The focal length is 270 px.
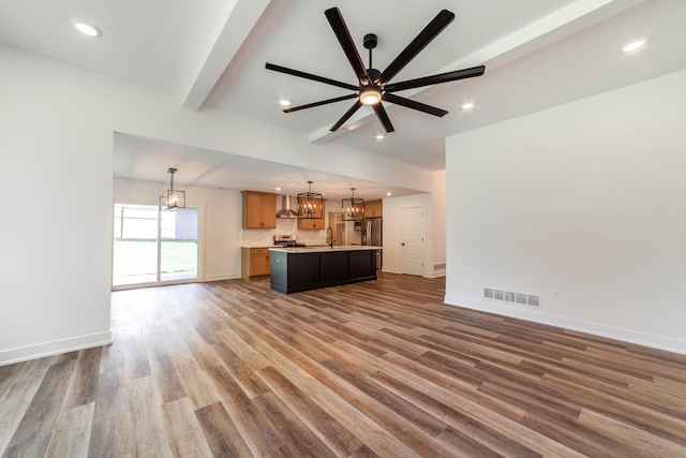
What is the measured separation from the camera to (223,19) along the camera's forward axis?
2176 millimetres

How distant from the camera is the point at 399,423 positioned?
1.86 metres

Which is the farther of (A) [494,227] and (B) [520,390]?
(A) [494,227]

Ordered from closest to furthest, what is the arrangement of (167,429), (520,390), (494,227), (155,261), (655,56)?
(167,429) < (520,390) < (655,56) < (494,227) < (155,261)

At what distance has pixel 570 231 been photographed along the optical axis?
3.74m

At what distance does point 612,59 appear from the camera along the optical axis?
2799 millimetres

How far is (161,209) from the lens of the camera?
22.8 feet

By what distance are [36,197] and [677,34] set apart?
6.46 metres

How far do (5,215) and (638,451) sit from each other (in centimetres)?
549

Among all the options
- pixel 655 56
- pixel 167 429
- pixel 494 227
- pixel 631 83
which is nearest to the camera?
pixel 167 429

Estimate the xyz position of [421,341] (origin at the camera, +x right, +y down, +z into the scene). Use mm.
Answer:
(946, 1351, 3223)

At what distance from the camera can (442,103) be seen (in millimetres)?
3771

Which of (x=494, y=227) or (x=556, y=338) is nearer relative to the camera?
(x=556, y=338)

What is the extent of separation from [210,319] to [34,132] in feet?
9.71

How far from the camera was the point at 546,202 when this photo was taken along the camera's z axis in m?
3.97

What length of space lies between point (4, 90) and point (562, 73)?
5.92 m

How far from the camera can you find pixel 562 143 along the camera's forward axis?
12.5 ft

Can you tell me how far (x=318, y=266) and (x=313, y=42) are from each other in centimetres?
470

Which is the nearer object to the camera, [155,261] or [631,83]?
[631,83]

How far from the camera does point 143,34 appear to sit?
2539mm

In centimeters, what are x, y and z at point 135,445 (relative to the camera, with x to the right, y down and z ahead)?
(-127, 133, 165)

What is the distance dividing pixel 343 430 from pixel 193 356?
1.89m

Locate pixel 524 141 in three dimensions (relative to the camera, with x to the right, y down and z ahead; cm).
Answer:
(282, -136, 416)
